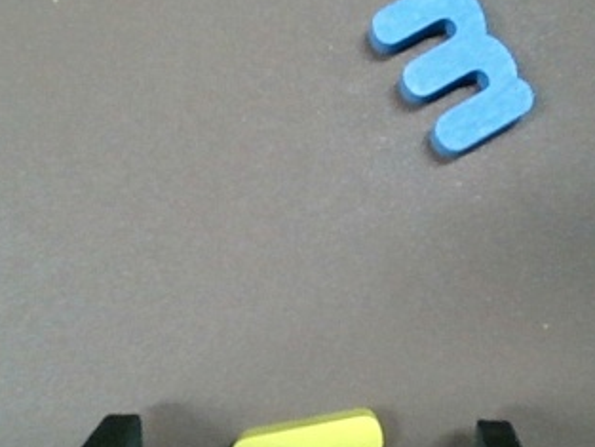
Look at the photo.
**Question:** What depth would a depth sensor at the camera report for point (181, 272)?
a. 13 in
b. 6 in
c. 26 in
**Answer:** b

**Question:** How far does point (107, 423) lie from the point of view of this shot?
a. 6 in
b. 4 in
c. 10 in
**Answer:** a

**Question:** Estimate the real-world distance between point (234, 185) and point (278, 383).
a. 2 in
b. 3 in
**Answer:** a

